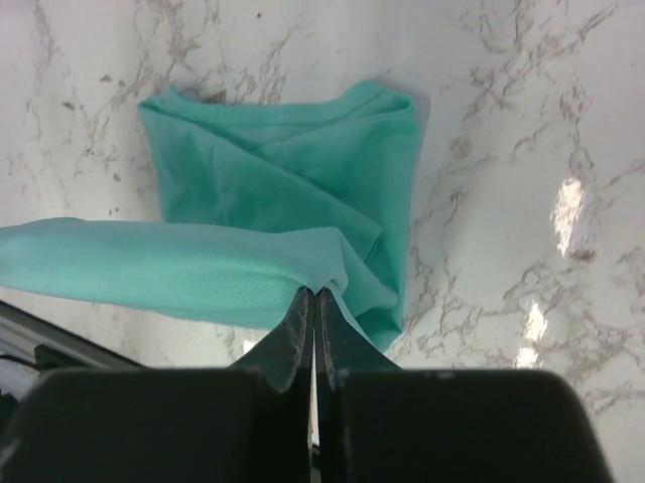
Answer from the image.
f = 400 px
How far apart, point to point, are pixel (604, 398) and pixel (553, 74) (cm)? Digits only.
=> 20.1
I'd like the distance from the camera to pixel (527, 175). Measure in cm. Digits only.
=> 23.2
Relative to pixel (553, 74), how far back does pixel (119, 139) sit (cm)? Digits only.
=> 15.9
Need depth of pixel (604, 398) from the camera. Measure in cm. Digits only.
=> 24.6
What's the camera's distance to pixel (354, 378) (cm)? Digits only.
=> 3.5
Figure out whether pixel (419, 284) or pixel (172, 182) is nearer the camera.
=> pixel (419, 284)
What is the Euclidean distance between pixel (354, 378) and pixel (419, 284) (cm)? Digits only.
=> 25.5
